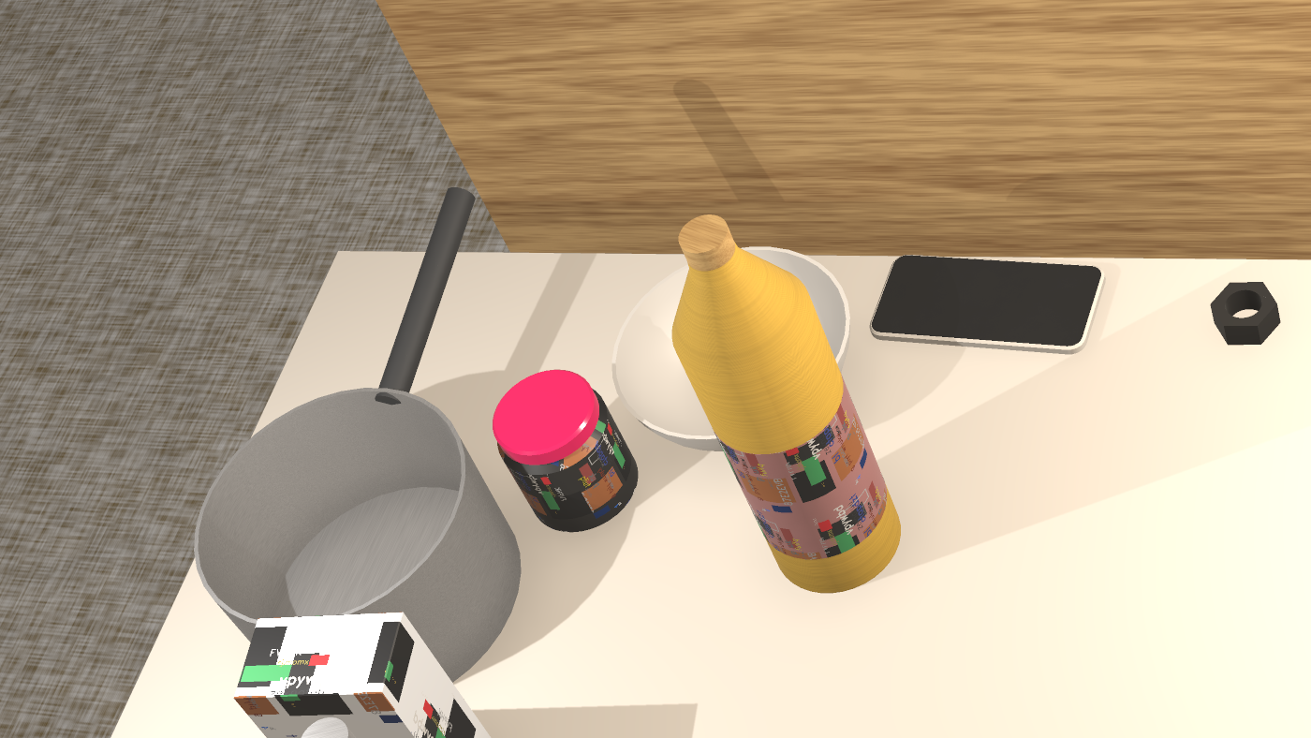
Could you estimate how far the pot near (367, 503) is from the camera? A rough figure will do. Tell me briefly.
Maybe 6 feet.
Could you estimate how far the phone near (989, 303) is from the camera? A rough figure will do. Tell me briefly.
Maybe 5 feet.
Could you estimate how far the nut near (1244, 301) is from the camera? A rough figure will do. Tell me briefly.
Maybe 5 feet.
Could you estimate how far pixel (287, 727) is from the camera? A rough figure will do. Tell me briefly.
Maybe 5 feet.
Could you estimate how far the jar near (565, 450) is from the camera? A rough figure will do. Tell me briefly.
Maybe 5 feet.
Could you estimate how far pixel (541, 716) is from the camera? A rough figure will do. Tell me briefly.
Maybe 5 feet.
